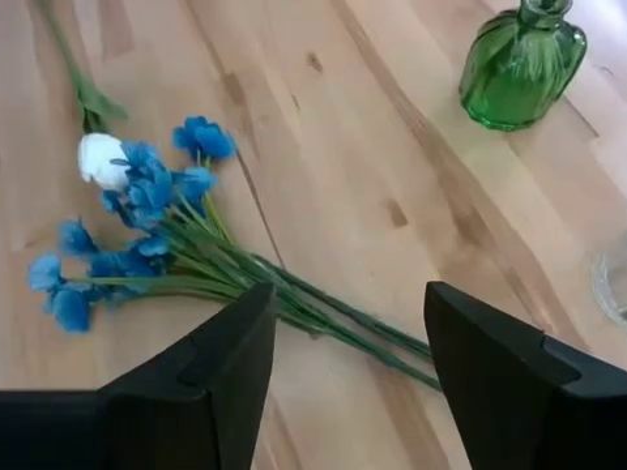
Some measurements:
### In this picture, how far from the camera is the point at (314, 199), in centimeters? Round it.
29 cm

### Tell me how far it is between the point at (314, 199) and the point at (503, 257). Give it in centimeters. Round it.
13 cm

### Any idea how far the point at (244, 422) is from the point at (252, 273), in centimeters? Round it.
18 cm

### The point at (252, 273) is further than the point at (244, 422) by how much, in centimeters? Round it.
18 cm

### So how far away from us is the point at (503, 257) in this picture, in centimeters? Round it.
26 cm

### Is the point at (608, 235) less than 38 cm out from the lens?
yes

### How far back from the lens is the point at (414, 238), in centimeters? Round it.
27 cm

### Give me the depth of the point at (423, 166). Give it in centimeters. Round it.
29 cm

